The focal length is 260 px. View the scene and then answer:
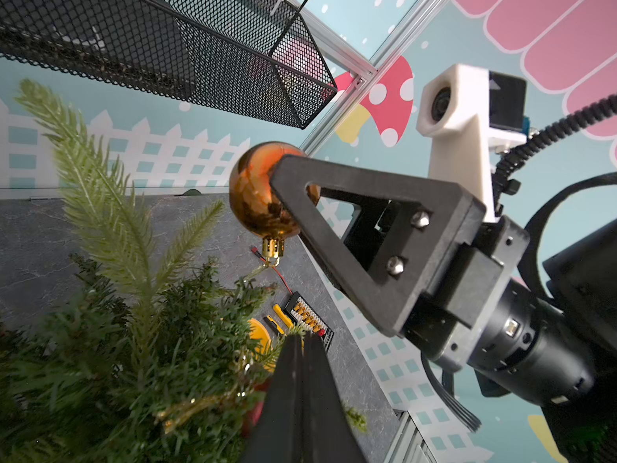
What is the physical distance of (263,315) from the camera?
608 millimetres

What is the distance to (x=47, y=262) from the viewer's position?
1.278 ft

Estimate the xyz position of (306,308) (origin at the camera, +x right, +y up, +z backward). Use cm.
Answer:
(-0.7, -18.3, -67.6)

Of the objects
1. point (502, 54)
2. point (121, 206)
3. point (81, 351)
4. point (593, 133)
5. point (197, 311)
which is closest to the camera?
point (81, 351)

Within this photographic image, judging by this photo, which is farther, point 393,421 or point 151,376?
point 393,421

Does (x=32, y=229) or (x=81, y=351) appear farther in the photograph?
(x=32, y=229)

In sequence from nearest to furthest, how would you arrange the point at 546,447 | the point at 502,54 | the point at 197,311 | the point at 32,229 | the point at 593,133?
the point at 197,311
the point at 32,229
the point at 593,133
the point at 502,54
the point at 546,447

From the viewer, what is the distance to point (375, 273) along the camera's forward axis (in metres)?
0.124

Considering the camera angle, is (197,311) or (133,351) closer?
(133,351)

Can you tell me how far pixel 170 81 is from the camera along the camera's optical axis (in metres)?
0.229

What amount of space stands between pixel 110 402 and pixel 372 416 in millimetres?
711

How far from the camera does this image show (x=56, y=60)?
174mm

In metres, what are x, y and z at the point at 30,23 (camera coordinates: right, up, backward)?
(-0.171, 0.119, -0.153)

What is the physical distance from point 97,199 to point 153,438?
10.4cm

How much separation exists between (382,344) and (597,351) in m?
0.657

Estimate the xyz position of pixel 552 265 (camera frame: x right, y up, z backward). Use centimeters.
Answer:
(14.4, -1.9, -16.3)

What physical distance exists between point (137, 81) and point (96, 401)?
21.7 centimetres

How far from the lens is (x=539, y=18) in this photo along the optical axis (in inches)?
18.98

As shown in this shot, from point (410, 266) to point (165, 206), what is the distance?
2.015 ft

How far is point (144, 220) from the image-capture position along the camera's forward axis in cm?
14.4

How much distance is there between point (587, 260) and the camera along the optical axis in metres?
0.149

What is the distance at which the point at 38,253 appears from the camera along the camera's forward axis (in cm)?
38.8

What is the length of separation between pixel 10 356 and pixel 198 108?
1.414 feet
